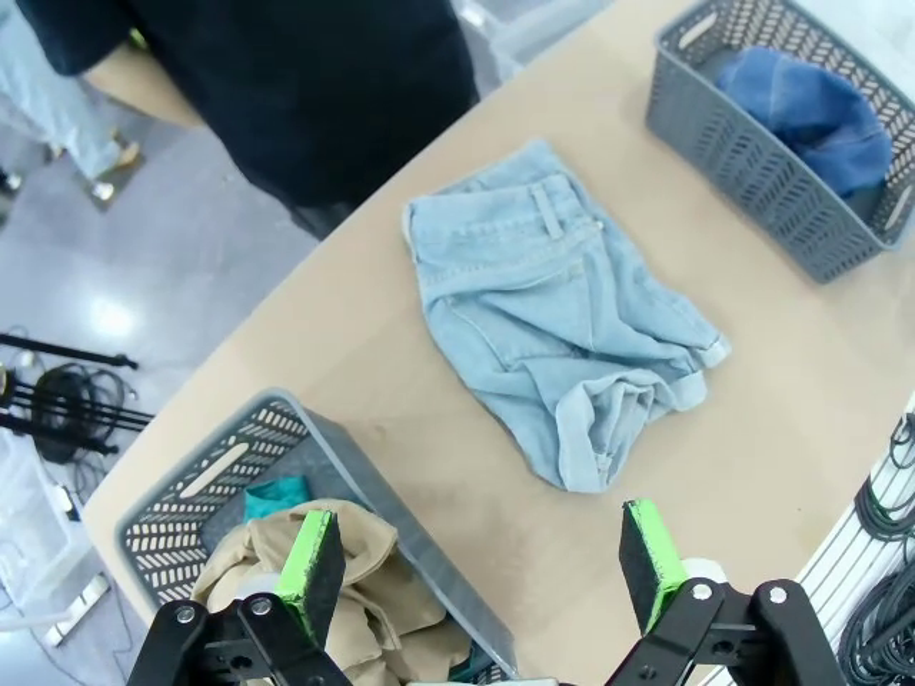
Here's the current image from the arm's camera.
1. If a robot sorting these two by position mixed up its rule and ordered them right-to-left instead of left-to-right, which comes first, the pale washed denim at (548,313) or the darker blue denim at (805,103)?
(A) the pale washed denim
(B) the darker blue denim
B
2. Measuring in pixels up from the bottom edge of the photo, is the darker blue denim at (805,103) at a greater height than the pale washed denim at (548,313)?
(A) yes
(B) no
A
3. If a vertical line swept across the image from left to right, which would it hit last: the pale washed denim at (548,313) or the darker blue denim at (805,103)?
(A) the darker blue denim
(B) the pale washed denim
A
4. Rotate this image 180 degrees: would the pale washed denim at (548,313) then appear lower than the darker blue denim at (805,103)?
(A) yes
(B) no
B
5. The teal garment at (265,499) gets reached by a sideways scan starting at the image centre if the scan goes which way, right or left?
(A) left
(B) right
A
